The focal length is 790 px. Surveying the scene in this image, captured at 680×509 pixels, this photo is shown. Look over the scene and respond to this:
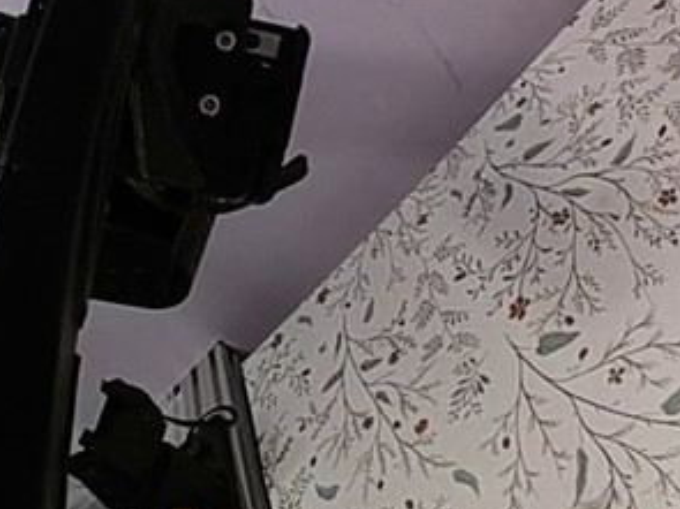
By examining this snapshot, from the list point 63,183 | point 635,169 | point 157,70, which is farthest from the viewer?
point 635,169

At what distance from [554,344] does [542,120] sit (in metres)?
0.230

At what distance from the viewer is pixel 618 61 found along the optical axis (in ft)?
1.992

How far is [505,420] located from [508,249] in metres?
0.147

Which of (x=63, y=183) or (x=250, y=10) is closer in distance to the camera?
(x=63, y=183)

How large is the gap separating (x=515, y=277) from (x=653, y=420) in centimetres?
18.0

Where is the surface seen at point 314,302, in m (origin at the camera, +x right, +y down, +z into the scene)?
(-0.024, 0.046, 0.744)

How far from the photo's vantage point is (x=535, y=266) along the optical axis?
0.548 meters

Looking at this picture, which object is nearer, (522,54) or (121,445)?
(121,445)

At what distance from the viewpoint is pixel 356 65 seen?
74.1 cm

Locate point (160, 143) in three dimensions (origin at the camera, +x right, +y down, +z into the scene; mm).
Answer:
(-56, -34, 239)

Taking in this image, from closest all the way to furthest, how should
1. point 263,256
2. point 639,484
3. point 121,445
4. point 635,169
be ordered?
point 639,484, point 635,169, point 121,445, point 263,256

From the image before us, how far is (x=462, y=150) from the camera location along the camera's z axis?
0.711 metres

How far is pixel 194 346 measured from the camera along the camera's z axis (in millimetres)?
842

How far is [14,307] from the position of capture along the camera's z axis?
96 mm

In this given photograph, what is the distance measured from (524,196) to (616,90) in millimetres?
113

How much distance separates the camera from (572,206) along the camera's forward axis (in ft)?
1.810

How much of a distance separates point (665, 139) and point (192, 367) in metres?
0.553

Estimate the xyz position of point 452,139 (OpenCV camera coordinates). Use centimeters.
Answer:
(11.7, -11.7, 80.0)

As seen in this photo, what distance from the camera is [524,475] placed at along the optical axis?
44.3 centimetres

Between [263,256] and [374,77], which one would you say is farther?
[263,256]

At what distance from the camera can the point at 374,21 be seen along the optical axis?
0.726m
